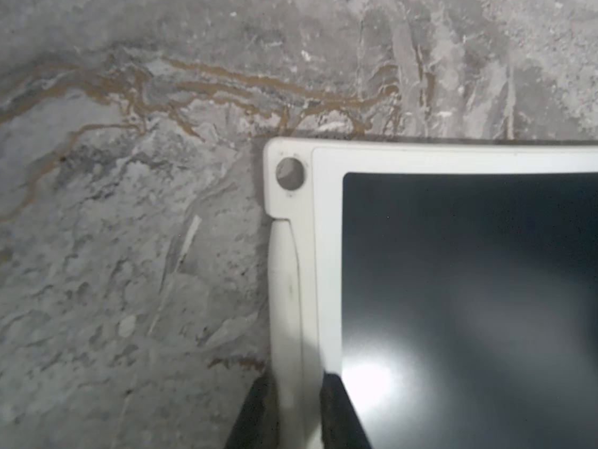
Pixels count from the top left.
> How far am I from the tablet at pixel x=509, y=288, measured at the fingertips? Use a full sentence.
Measured from the fingertips, the tablet at pixel x=509, y=288 is 68 millimeters away.
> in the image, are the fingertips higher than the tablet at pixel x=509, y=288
No.
